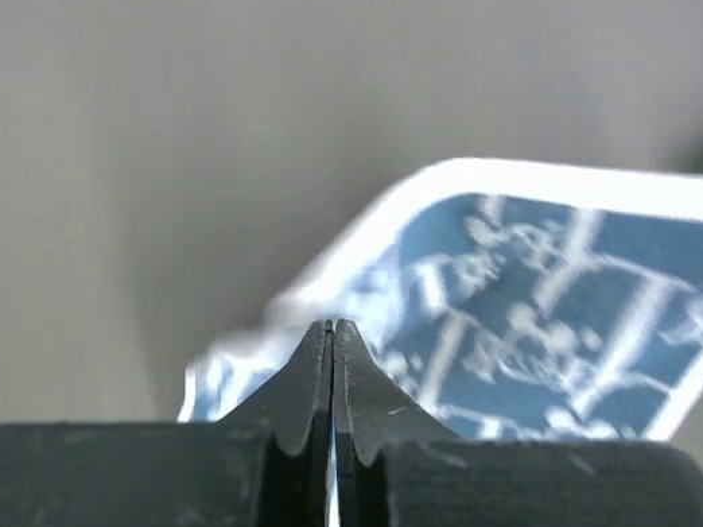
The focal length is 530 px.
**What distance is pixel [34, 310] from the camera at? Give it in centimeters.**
30.7 cm

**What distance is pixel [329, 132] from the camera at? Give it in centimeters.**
38.0 cm

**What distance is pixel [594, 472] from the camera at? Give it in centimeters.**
3.2 cm

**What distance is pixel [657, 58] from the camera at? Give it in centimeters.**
48.6 cm

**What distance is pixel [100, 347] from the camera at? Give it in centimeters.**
31.6 cm

